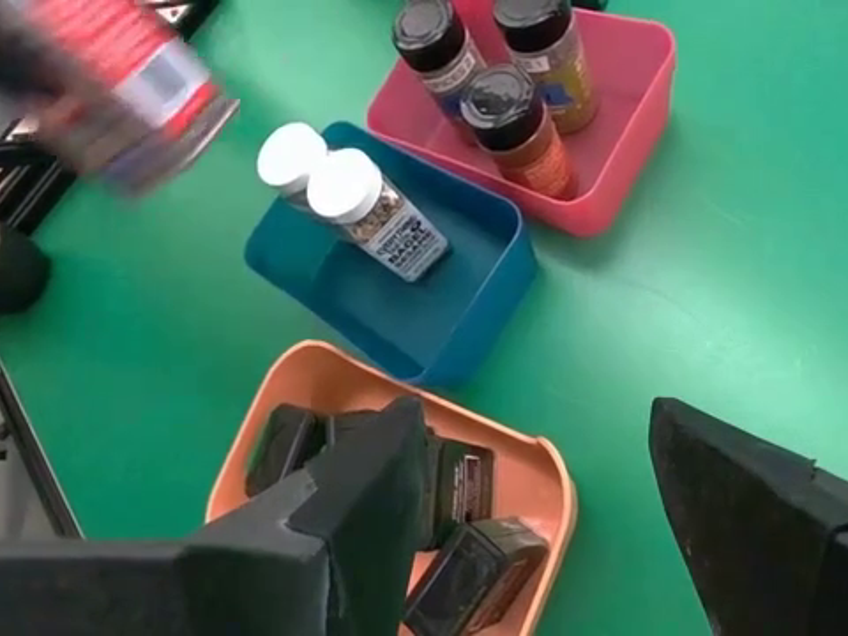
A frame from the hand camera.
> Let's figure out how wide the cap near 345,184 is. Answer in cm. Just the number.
4.4
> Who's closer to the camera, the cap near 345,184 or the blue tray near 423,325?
cap
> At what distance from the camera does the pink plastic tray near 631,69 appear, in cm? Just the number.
37.7
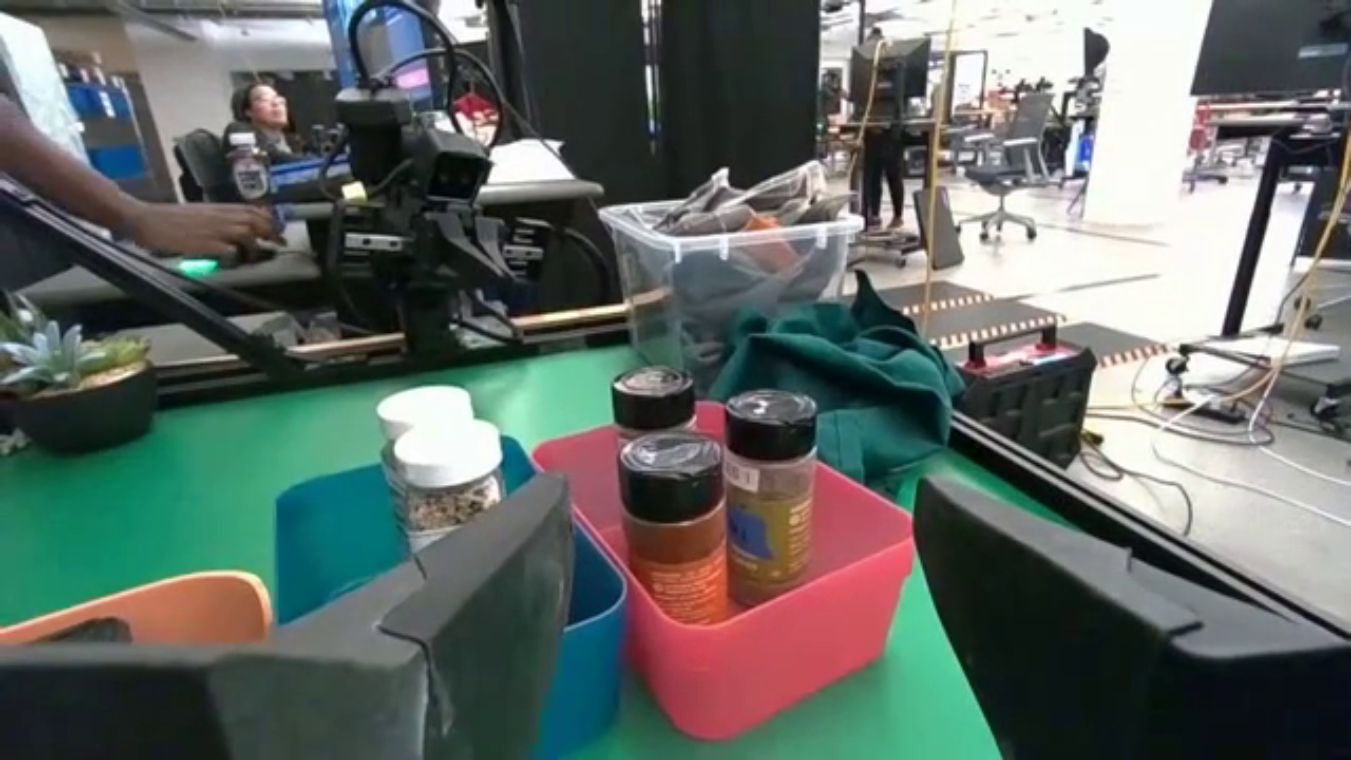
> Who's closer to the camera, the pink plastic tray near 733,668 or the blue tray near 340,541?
pink plastic tray
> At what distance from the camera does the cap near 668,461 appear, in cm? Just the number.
28.4
